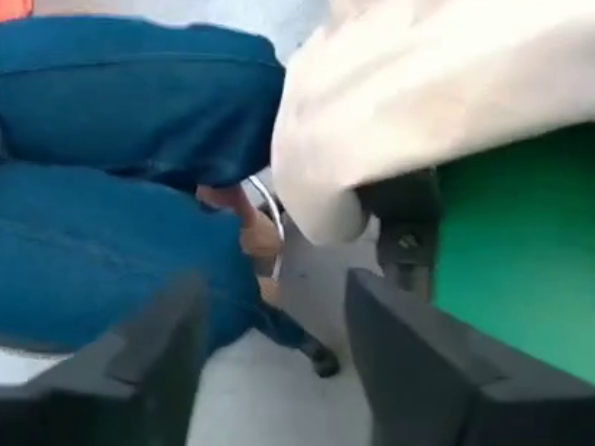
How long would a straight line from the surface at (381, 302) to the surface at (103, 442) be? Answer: I get 5.9 centimeters.
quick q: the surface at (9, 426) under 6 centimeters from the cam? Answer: yes
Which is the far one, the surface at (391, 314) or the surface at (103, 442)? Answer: The more distant is the surface at (391, 314).
